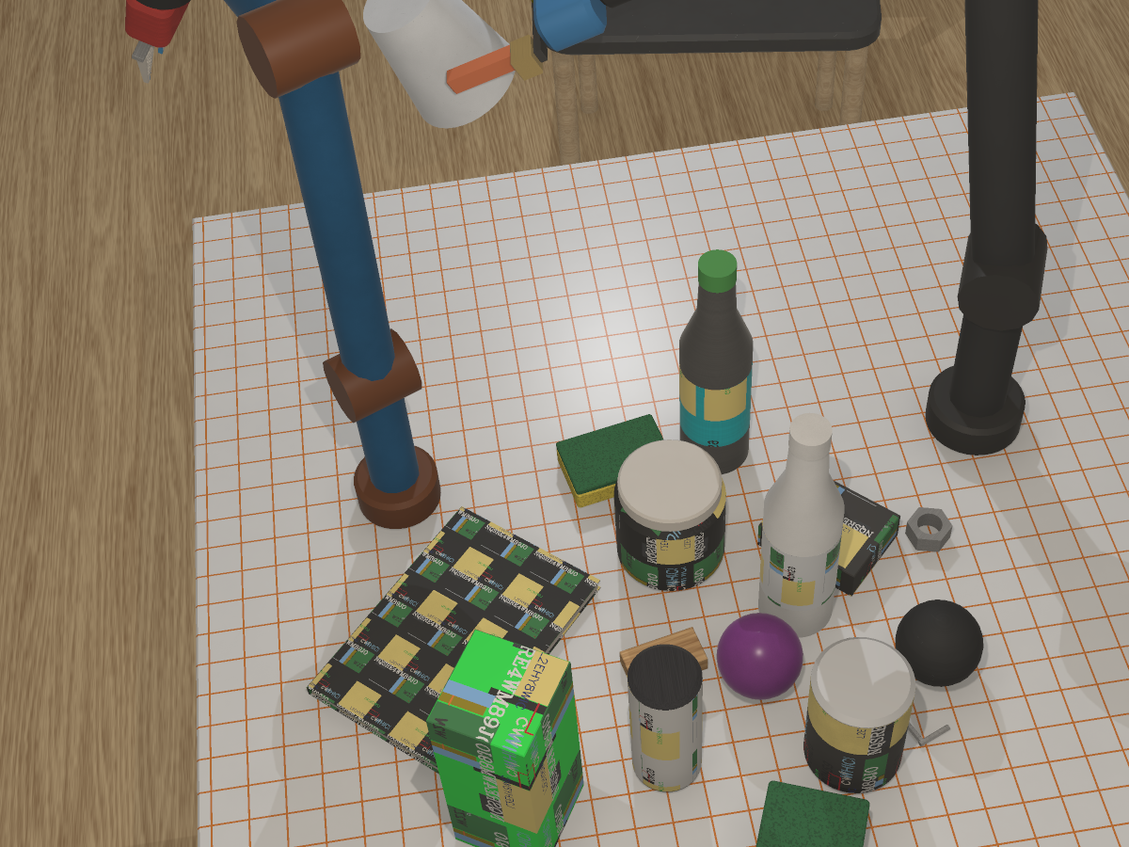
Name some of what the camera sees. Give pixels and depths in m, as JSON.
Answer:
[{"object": "nut", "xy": [930, 519], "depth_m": 1.407}, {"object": "ball", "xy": [759, 656], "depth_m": 1.274}]

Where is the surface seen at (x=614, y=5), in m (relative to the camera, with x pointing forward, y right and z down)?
(1.246, 0.037, -0.309)

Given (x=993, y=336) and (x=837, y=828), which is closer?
(x=837, y=828)

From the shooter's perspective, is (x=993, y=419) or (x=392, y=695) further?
(x=993, y=419)

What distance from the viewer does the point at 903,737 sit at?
1.227 meters

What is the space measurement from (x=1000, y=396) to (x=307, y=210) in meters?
0.613

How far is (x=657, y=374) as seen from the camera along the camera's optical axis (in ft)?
5.035

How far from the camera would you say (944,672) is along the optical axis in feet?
4.190

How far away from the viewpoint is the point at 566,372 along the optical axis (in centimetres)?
154.2

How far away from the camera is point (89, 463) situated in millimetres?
2362

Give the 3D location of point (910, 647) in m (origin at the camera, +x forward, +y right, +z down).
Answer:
(1.284, 0.263, 0.171)

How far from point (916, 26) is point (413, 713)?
190.9cm

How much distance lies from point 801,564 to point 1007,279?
0.270 metres

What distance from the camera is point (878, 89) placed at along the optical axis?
275.3cm

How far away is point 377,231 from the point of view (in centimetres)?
167.1

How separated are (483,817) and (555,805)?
0.174 feet

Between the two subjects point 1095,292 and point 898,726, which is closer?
point 898,726

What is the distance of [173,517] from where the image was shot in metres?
2.294
